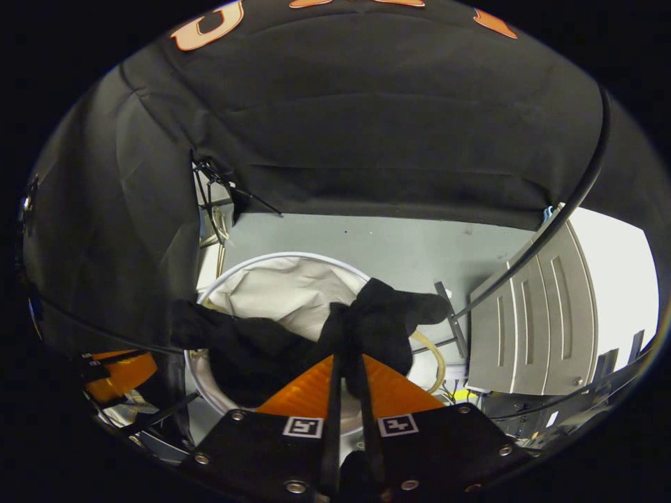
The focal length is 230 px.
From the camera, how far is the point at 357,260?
3.232ft

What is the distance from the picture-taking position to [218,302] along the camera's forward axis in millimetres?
407

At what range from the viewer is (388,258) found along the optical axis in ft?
3.20

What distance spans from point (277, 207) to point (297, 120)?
1.787ft

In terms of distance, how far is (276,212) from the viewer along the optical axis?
1.10 meters

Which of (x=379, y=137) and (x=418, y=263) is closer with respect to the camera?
(x=379, y=137)

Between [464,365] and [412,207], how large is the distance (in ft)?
2.80

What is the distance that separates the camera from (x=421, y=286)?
2.974ft

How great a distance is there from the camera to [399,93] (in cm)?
50.8

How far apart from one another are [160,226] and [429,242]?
124.6cm

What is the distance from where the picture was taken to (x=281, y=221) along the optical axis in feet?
3.65

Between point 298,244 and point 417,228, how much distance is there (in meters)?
0.58

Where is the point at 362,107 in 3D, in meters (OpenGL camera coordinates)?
(0.084, 0.544, -0.585)

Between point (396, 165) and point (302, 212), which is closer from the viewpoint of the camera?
point (396, 165)

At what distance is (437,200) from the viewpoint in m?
0.94

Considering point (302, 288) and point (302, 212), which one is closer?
point (302, 288)

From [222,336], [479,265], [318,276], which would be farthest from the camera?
[479,265]

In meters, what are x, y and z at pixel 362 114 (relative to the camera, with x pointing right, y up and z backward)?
(0.087, 0.527, -0.611)

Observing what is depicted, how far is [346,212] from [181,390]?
1.37m

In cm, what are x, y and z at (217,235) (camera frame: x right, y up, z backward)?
(-60.1, 9.8, -101.8)

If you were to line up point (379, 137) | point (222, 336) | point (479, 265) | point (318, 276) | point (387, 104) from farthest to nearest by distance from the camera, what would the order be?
point (479, 265) > point (379, 137) > point (387, 104) > point (318, 276) > point (222, 336)

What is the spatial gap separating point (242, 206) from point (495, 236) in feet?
4.47

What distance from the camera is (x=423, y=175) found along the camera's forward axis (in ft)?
2.69
